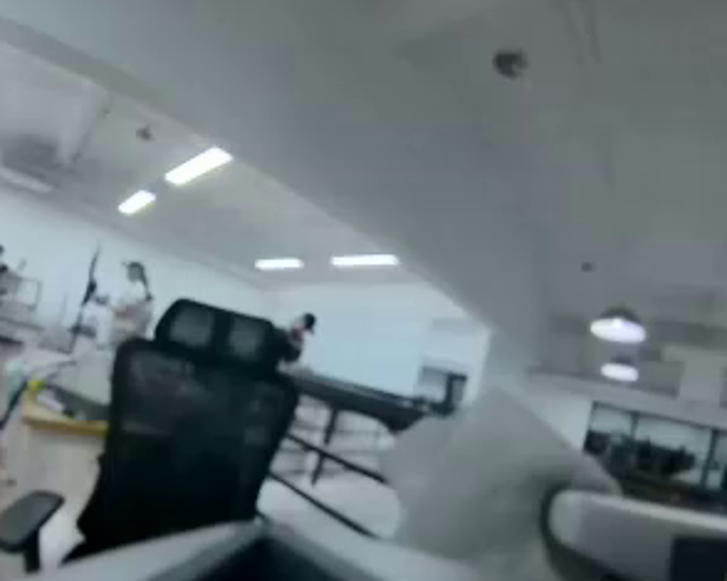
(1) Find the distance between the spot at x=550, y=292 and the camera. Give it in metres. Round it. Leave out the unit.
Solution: 5.4
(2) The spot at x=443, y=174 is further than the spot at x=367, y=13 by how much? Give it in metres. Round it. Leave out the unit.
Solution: 1.0
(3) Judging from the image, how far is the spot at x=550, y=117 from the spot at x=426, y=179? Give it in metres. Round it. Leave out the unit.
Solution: 1.1
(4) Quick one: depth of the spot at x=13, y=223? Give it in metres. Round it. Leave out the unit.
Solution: 4.1
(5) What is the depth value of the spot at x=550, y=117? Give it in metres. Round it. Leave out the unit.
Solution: 2.8
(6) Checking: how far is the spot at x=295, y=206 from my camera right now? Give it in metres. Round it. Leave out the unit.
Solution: 4.9
